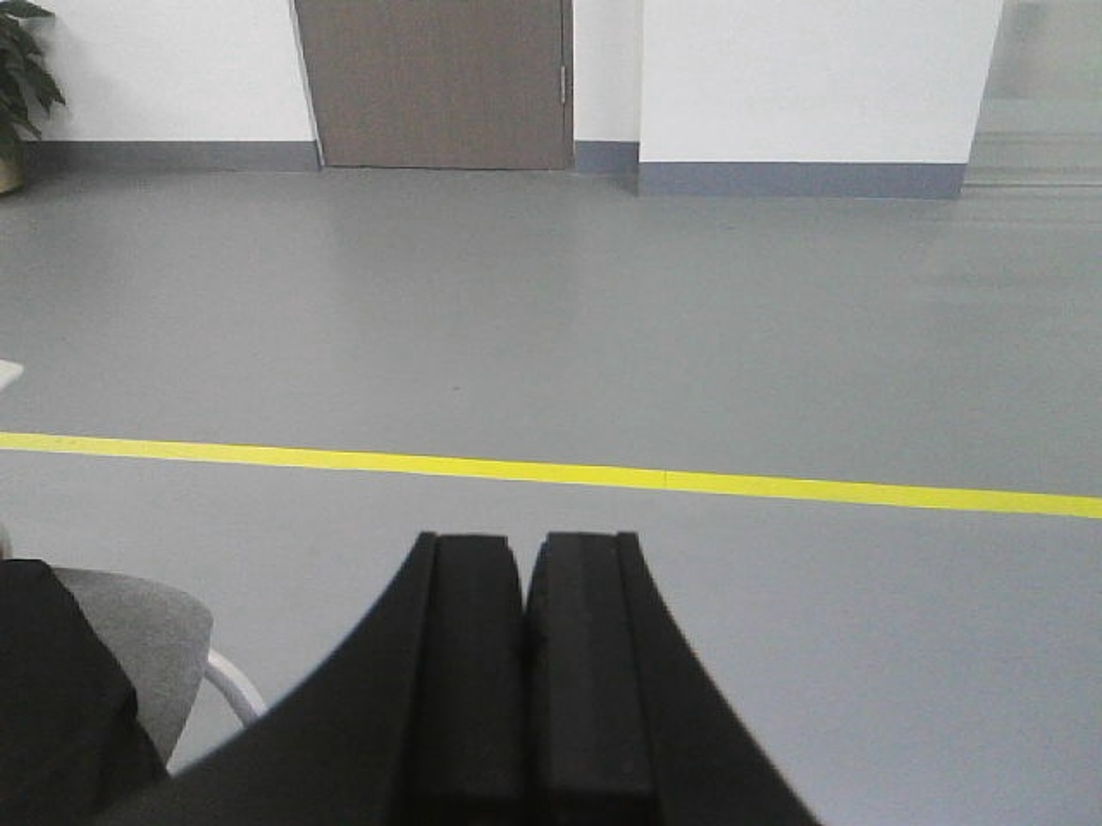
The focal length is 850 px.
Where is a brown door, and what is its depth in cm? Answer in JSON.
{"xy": [434, 81], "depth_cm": 292.0}
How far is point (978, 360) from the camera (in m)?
1.80
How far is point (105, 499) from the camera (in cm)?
157.1
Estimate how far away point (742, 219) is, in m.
2.52
